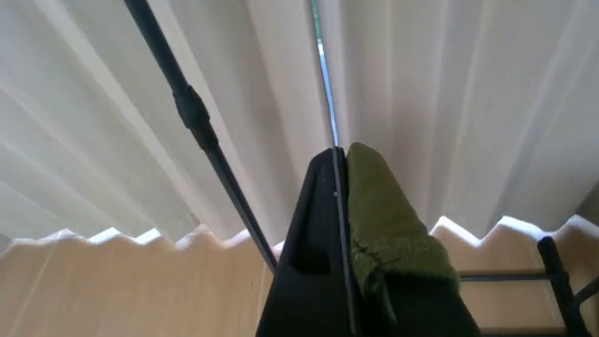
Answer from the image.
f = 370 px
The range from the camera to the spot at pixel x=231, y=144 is 80.6 cm.
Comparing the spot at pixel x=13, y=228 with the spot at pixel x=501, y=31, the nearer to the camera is the spot at pixel x=501, y=31.
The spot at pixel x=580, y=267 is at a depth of 99.4 cm.
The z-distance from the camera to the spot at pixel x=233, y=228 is 122.0 cm.
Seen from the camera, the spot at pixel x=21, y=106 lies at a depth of 79.7 cm.
